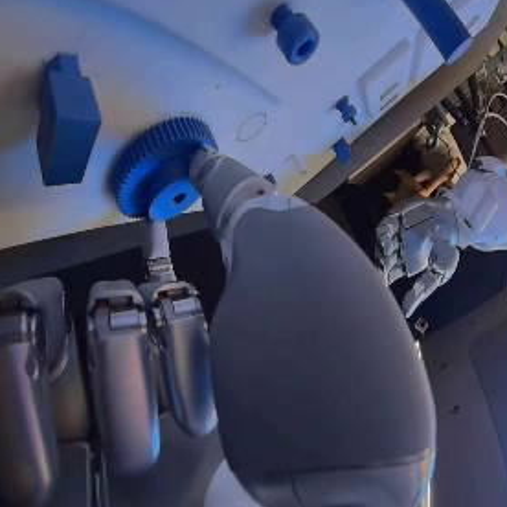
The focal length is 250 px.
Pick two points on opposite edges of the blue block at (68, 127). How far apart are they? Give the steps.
True size: about 3.1 cm
Edges: (68, 56), (68, 182)
Apparent size = 182 - 56 = 126 px
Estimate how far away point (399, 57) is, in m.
0.146
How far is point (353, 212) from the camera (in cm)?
268.7
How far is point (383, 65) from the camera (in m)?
0.153
